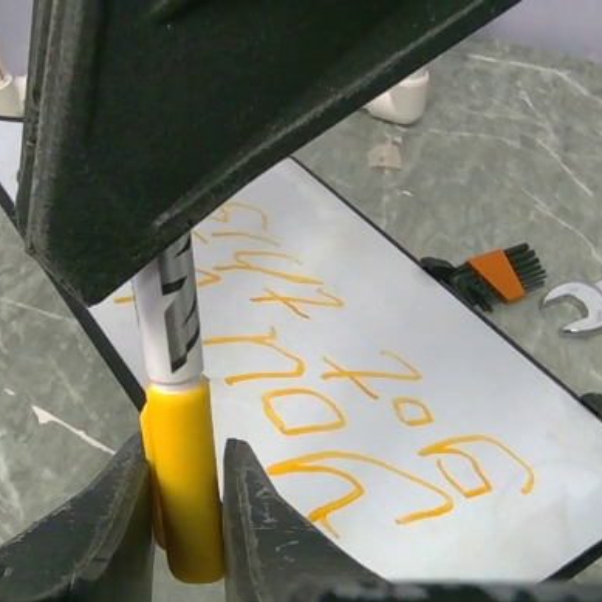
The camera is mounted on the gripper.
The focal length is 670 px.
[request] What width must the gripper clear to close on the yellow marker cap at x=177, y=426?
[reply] 1 cm
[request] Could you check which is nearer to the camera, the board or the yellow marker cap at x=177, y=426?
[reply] the yellow marker cap
